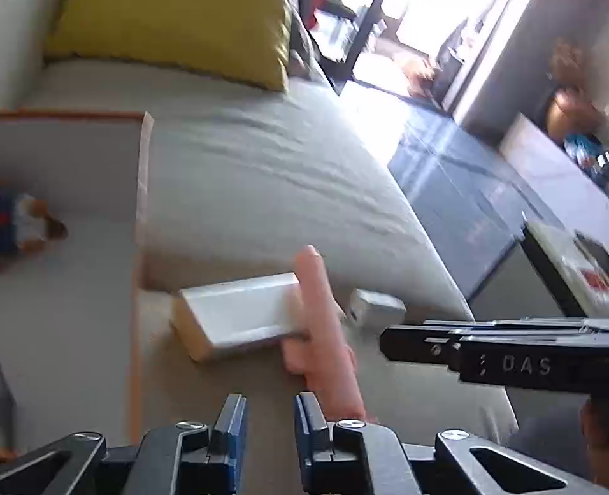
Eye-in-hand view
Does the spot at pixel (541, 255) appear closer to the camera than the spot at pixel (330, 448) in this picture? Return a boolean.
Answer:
false
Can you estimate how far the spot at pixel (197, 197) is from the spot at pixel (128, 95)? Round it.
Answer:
approx. 10 inches
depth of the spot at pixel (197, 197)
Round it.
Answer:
approx. 20 inches
